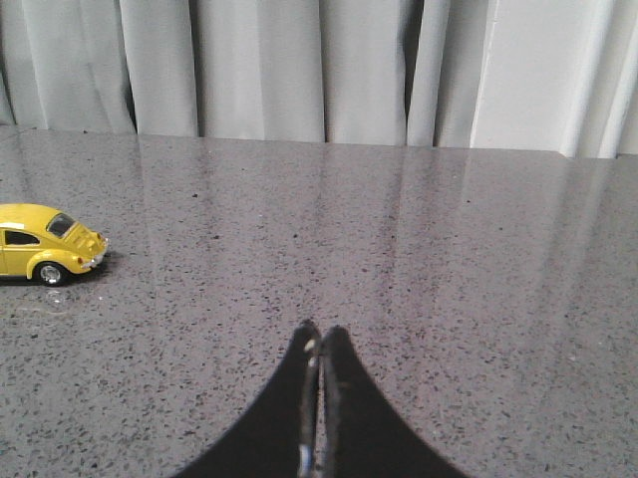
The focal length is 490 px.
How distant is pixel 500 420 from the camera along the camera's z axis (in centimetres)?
21.8

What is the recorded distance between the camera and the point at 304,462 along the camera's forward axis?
6.5 cm

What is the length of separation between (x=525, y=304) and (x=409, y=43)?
0.402 meters

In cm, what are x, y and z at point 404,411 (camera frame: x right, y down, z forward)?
(3.7, 8.3, 22.2)

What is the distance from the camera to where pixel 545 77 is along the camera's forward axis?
23.91 inches

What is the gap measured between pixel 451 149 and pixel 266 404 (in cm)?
59.6

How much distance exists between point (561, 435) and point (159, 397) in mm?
178

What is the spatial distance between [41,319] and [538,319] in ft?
0.938

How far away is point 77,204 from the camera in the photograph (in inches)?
16.68

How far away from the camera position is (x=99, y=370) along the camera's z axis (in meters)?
0.239

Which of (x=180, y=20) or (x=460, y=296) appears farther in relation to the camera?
(x=180, y=20)

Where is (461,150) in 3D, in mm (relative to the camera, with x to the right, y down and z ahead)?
(178, -100, 630)

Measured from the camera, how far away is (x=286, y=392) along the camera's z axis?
0.082 metres

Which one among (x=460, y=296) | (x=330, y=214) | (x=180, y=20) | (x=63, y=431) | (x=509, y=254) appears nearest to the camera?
(x=63, y=431)

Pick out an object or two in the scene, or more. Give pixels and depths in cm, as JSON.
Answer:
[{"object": "yellow beetle", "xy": [46, 255], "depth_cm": 29.9}, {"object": "speckled grey table", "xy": [449, 278], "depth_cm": 33.2}]

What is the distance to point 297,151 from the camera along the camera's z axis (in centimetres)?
59.7

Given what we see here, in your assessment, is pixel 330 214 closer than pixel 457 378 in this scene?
No

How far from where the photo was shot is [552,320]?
29.2cm
